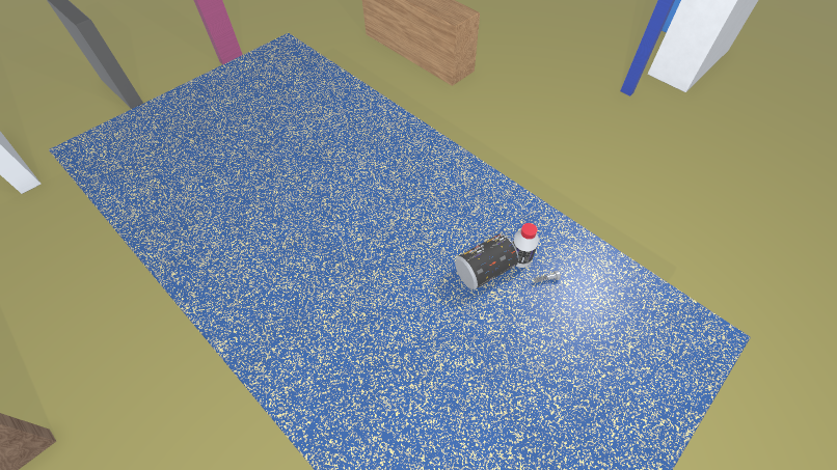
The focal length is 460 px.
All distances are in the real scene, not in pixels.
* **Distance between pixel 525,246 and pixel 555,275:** 3.8 inches
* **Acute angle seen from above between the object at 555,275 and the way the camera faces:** 77 degrees
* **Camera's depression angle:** 54 degrees
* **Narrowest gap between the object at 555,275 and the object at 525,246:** 1.4 inches
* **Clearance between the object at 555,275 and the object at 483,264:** 1.7 inches
